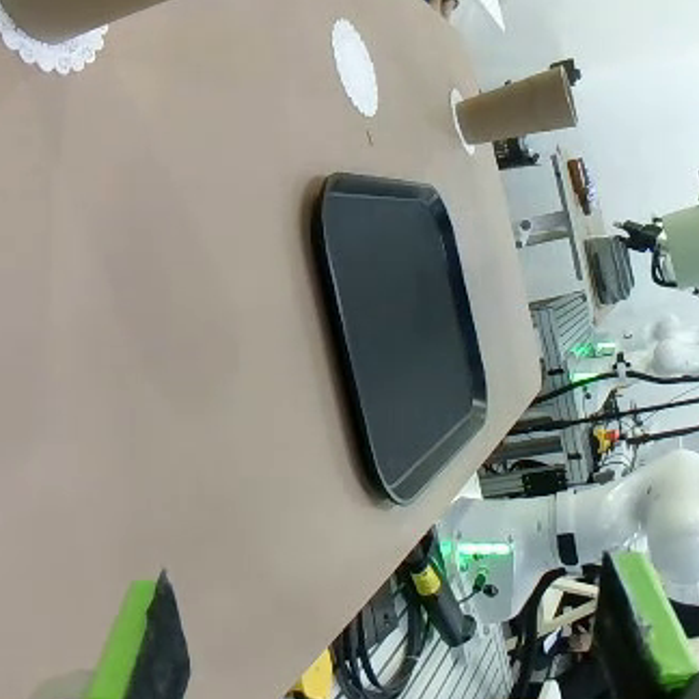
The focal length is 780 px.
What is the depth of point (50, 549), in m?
0.28
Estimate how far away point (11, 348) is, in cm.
28.2
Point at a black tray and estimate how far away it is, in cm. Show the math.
Position in the image: (385, 238)
Endpoints: (370, 177), (435, 472)
Size in the image = √((435 − 370)² + (472 − 177)²) = 302 px
Real size ≈ 26.6 cm
Depth = focal length × real size / size in the image = 780 × 26.6 / 302 = 68.7 cm
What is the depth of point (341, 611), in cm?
49.6
